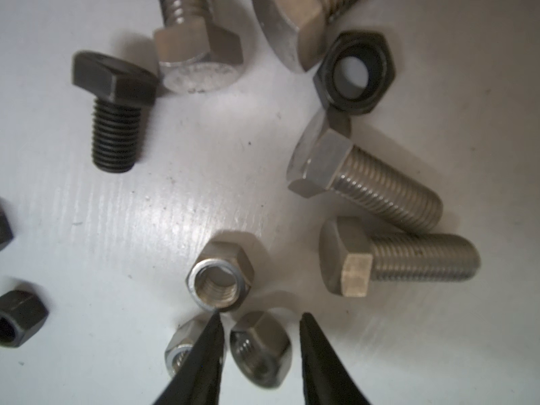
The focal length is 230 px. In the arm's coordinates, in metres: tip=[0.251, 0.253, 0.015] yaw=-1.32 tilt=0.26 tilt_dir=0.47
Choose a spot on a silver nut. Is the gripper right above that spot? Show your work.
Silver nut: at (261, 350)
Going straight down, the gripper lands at: (257, 330)
Offset right in the image ≈ 0.001 m
Offset up in the image ≈ -0.004 m
Image right, in the arm's axes = (cos(yaw), sin(yaw)) = (cos(-1.32), sin(-1.32)) = (0.248, -0.969)
Image up, in the arm's axes = (-sin(yaw), cos(yaw)) = (0.969, 0.248)
Move = offset right · image right + offset up · image up = 0.001 · (0.248, -0.969) + (-0.004) · (0.969, 0.248) = (-0.004, -0.002) m
Target = tip + move = (0.251, 0.253) + (-0.004, -0.002) = (0.247, 0.251) m
Distance to move = √((-0.004)² + (-0.002)²) = 0.004 m
Lined up (within 0.02 m)? 0.004 < 0.02, so yes
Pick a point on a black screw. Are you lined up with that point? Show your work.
Black screw: at (115, 109)
Going straight down, the gripper lands at: (257, 330)
Offset right in the image ≈ -0.047 m
Offset up in the image ≈ 0.080 m
Image right, in the arm's axes = (cos(yaw), sin(yaw)) = (cos(-1.32), sin(-1.32)) = (0.248, -0.969)
Image up, in the arm's axes = (-sin(yaw), cos(yaw)) = (0.969, 0.248)
Move = offset right · image right + offset up · image up = -0.047 · (0.248, -0.969) + 0.080 · (0.969, 0.248) = (0.066, 0.065) m
Target = tip + move = (0.251, 0.253) + (0.066, 0.065) = (0.317, 0.318) m
Distance to move = √(0.066² + 0.065²) = 0.093 m
Lined up (within 0.02 m)? 0.093 ≥ 0.02, so no
